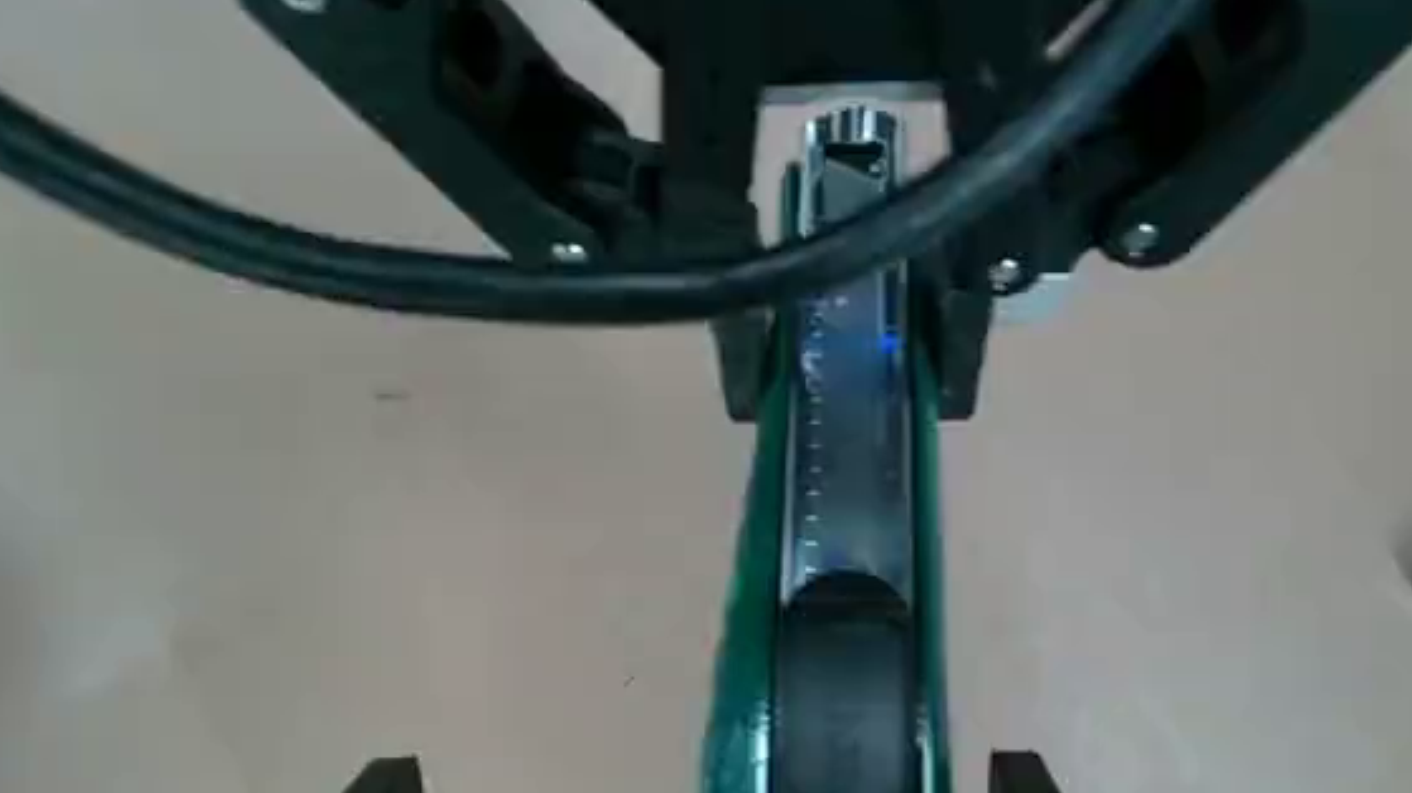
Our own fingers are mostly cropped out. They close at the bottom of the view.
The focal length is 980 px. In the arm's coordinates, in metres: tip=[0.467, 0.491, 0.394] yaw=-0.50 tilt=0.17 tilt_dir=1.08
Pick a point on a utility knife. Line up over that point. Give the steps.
Utility knife: pixel (827, 645)
Spot straight below the gripper: (715, 761)
Offset right in the picture ≈ 0.017 m
Offset up in the picture ≈ 0.022 m
Picture right, in the arm's axes = (cos(yaw), sin(yaw)) = (cos(-0.50), sin(-0.50)) = (0.878, -0.479)
Picture up, in the arm's axes = (-sin(yaw), cos(yaw)) = (0.479, 0.878)
Move = offset right × picture right + offset up × picture up = 0.017 × (0.878, -0.479) + 0.022 × (0.479, 0.878) = (0.025, 0.011) m
Goal = tip + move = (0.467, 0.491) + (0.025, 0.011) = (0.492, 0.502) m
Length of the move = √(0.025² + 0.011²) = 0.027 m
Lined up before the move (within 0.02 m)? 0.027 ≥ 0.02, so no
